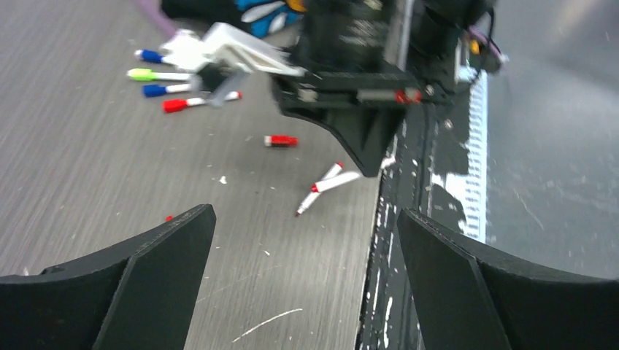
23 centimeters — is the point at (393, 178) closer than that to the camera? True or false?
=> False.
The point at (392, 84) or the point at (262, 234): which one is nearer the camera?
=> point at (392, 84)
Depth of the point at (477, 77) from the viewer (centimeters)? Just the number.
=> 44.5
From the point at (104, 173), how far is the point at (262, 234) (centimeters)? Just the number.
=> 21.8
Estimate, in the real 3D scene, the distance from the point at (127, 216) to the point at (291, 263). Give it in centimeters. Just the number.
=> 20.6
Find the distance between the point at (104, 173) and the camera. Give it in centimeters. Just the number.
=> 39.6
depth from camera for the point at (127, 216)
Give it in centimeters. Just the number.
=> 37.6
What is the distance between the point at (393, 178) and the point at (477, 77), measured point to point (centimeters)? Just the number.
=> 20.2
